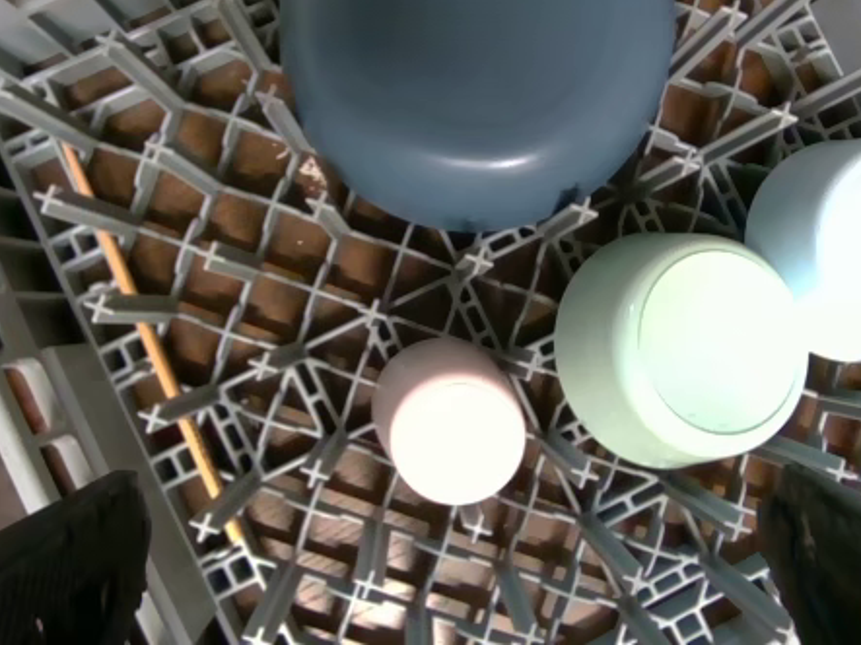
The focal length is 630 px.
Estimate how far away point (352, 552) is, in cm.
36.1
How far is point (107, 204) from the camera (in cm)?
32.2
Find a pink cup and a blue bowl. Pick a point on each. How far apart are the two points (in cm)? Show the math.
Pink cup: at (447, 418), depth ≈ 26.3 cm
Blue bowl: at (479, 53), depth ≈ 27.8 cm
Offset across the image ≈ 15.9 cm
Depth offset = 27.8 - 26.3 = 1.5 cm
Straight-line distance = sqrt(offset across the image^2 + depth offset^2) = sqrt(15.9^2 + 1.5^2) = 16.0 cm
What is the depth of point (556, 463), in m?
0.339
